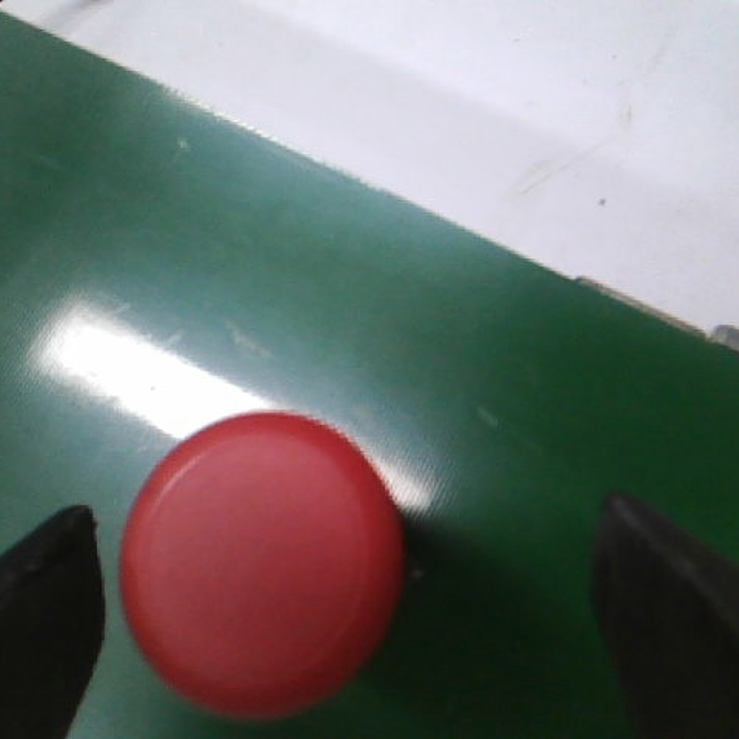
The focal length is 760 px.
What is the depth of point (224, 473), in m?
0.11
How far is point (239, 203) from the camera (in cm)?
19.6
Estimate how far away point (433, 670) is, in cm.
16.5
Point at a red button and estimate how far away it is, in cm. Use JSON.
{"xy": [264, 562], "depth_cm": 10.2}
